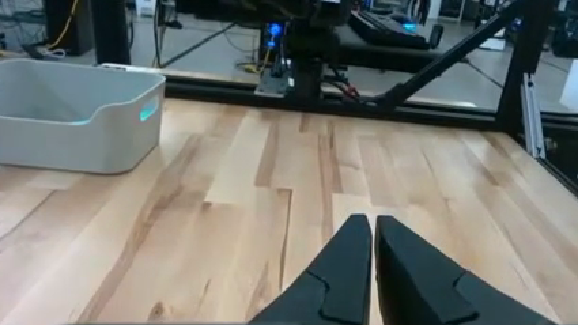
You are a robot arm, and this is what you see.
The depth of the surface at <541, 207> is 0.496 meters.
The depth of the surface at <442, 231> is 0.436 meters.
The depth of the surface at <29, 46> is 3.951 meters.
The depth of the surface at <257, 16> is 0.611 meters.
